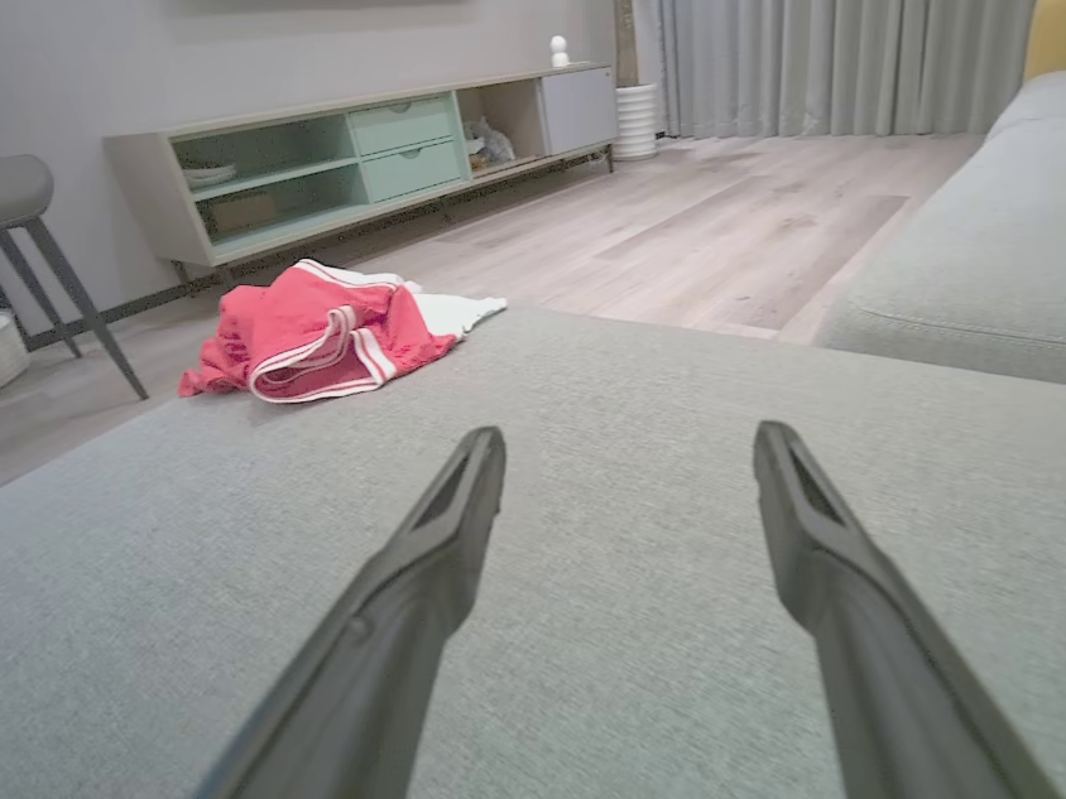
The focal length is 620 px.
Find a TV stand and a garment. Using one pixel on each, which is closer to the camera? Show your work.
TV stand: pixel (325, 165), depth: about 196.0 cm
Garment: pixel (320, 336), depth: about 43.1 cm
Comparison: 43.1 < 196.0
Closer: garment
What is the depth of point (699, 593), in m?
0.226
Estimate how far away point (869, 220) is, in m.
1.936
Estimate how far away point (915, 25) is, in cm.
303.0
